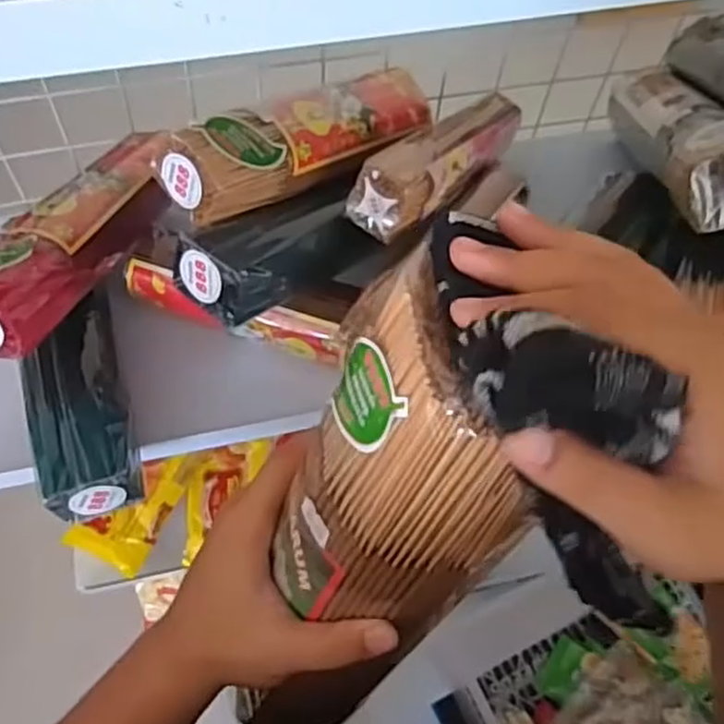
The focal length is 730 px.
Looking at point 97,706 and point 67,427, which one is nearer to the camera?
point 97,706

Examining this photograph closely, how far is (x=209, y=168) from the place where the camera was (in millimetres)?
507

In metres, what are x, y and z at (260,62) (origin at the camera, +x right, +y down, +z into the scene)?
(-0.092, -0.274, 0.664)

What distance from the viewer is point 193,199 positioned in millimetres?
524

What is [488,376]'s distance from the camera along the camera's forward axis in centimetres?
19.3

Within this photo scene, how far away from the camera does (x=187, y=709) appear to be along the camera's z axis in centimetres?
35.1

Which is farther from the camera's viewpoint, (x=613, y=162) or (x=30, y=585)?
(x=30, y=585)

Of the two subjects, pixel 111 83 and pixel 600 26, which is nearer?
pixel 111 83

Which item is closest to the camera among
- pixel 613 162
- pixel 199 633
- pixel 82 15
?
pixel 82 15

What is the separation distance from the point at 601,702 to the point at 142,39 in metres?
0.908

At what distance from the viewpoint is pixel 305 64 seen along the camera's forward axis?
673 mm

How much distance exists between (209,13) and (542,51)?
1.793 feet

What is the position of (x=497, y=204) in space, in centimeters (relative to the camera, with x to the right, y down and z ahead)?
(12.7, -14.8, 68.1)

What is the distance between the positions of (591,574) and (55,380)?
1.480 ft

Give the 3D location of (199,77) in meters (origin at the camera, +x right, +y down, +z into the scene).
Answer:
(-0.148, -0.260, 0.661)

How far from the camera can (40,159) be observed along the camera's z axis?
699 millimetres

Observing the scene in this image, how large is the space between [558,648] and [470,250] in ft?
2.882

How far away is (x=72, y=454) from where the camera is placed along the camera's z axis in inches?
20.92

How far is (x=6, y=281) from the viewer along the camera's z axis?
491 millimetres

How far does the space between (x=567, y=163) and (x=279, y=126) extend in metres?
0.397

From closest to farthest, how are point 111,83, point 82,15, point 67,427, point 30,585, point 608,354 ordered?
point 608,354, point 82,15, point 67,427, point 111,83, point 30,585

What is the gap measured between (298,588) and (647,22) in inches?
26.72

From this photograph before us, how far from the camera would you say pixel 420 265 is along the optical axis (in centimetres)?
26.4
